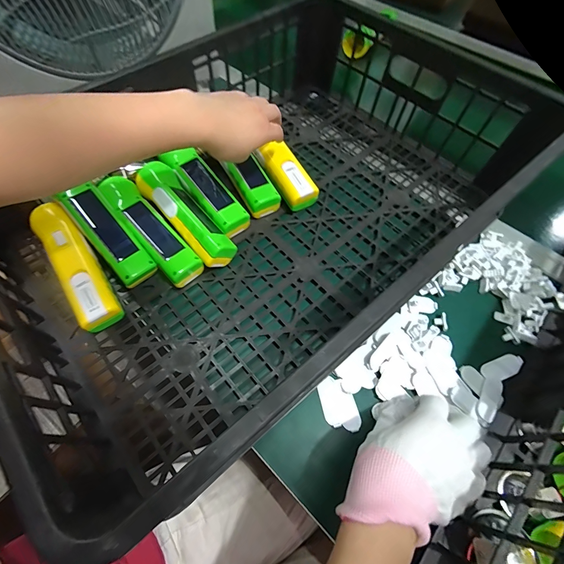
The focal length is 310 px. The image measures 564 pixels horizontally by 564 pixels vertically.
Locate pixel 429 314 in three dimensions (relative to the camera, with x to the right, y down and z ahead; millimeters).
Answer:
(171, 39, 380)

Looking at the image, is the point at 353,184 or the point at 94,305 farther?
the point at 353,184

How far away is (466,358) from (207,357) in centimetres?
28.4

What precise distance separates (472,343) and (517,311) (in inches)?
2.79

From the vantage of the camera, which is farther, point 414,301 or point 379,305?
point 414,301

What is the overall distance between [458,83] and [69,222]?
0.521 metres

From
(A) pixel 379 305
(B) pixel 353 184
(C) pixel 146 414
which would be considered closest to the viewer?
(A) pixel 379 305

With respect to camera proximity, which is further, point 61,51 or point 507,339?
point 61,51

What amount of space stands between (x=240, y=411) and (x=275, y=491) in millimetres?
152

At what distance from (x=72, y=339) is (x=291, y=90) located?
0.543 metres

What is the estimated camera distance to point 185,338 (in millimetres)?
336

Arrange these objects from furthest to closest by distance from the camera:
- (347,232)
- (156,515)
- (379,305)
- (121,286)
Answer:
(347,232)
(121,286)
(379,305)
(156,515)

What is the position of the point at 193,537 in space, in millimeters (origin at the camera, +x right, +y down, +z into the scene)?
(-103, 292, 340)

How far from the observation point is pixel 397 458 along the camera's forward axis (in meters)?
0.234

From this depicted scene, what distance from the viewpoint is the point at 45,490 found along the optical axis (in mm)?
162

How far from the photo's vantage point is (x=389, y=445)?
0.796ft

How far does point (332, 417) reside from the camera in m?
0.314

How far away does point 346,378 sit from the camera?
0.333 m

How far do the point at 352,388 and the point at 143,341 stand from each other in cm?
23.1

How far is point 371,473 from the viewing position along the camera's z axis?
0.229 metres

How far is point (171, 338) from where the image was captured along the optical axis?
334 millimetres

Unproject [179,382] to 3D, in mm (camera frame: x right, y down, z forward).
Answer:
(-108, 104, 311)

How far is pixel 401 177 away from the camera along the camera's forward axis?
489mm
